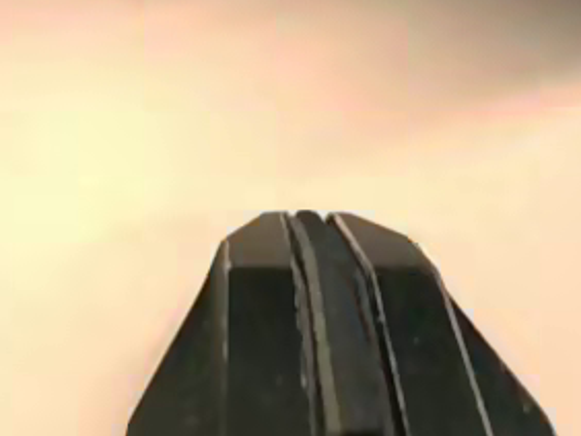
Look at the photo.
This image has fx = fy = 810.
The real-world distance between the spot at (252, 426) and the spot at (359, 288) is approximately 1.8 cm.
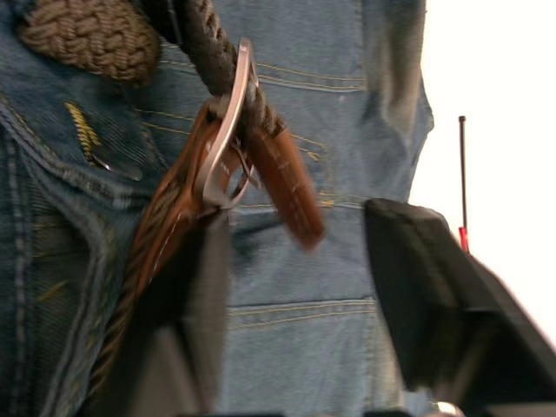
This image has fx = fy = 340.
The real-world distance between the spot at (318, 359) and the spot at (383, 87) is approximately 21.5 cm.
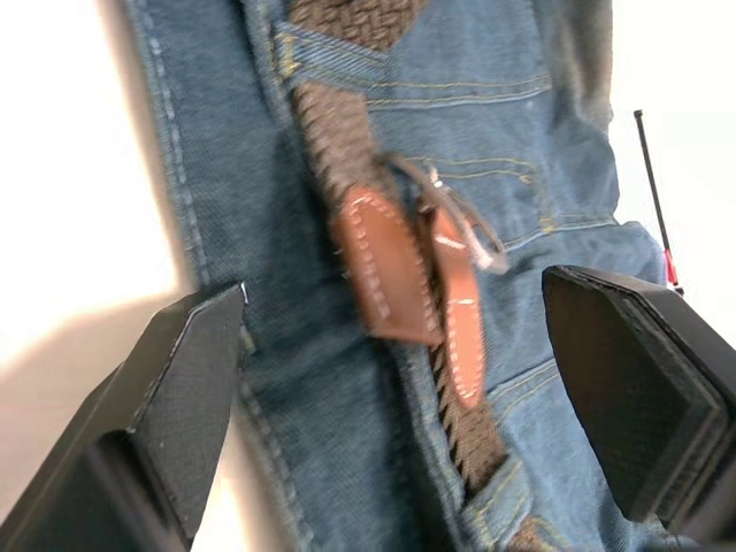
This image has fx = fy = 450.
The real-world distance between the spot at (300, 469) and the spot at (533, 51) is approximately 27.6 cm.
